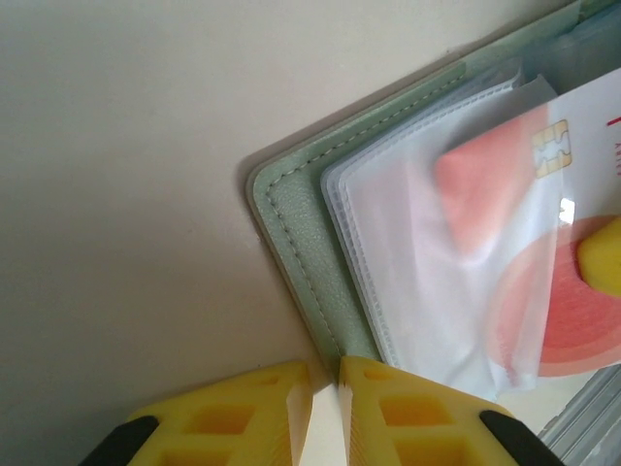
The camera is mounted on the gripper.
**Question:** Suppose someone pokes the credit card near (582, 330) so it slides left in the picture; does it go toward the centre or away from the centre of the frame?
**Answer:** Toward the centre

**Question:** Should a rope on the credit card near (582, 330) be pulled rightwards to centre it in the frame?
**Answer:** No

